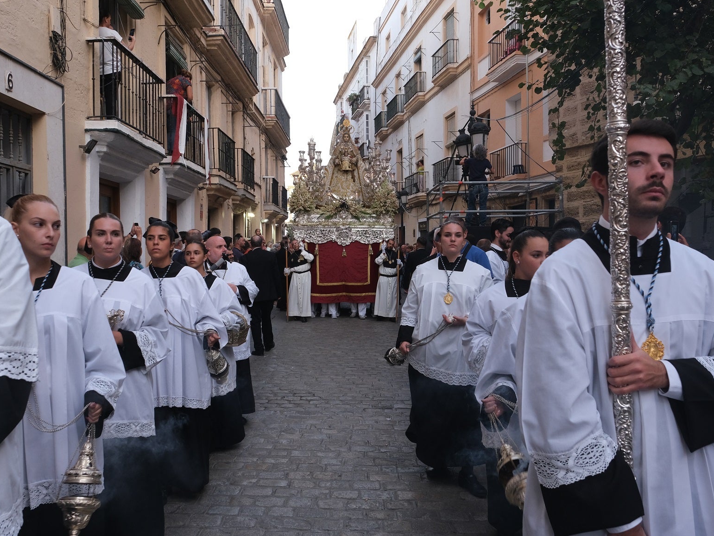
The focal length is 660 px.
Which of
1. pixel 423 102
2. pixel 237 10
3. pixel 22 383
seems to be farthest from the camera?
pixel 423 102

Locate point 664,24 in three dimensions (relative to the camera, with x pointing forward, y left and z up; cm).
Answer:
(587, -269, 213)

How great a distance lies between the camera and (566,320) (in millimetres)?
1889

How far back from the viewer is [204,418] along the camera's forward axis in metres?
4.61

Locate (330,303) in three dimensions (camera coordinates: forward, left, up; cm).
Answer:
(1609, 66, -88)

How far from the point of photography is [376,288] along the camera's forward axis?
620 inches

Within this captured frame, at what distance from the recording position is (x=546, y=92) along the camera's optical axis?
16414mm

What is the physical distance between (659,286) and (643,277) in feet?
0.16

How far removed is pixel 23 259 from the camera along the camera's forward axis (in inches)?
78.6

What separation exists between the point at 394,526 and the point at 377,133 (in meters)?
32.7

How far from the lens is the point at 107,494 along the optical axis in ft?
11.2

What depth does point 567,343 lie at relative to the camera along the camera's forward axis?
187cm

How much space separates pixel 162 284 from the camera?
460cm

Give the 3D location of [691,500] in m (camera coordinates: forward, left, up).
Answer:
(1.91, -0.96, -0.67)

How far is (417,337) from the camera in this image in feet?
15.9

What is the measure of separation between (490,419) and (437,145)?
899 inches

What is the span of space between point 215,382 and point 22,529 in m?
2.51

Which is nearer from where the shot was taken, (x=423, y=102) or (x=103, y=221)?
(x=103, y=221)

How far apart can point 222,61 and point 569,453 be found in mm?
16866

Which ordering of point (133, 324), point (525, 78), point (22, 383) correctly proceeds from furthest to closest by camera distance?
point (525, 78) → point (133, 324) → point (22, 383)

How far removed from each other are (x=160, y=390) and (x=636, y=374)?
11.0 feet

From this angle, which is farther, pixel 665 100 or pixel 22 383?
pixel 665 100

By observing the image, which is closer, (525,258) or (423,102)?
(525,258)
